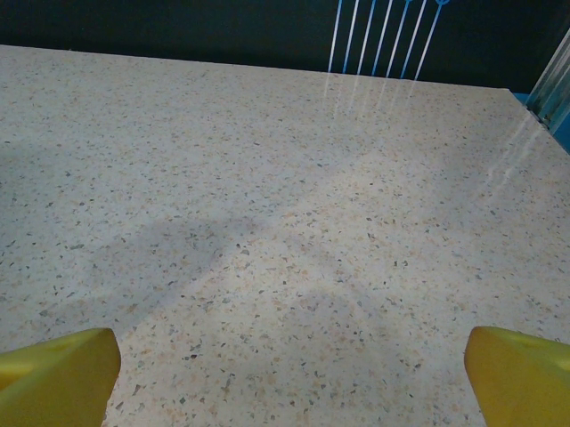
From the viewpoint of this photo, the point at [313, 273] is 21.1 centimetres away.
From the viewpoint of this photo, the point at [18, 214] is 22.4 centimetres away.
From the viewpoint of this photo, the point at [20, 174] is 25.0 centimetres away.
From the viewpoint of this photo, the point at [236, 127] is 31.7 centimetres away.
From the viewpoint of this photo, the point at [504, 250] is 23.8 centimetres away.
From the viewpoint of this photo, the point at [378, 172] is 28.8 centimetres away.
